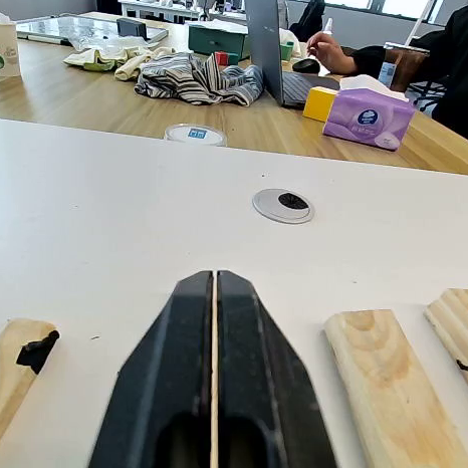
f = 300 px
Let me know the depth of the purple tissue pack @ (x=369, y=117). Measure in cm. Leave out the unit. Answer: 47
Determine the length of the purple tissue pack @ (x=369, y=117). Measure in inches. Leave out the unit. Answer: 5
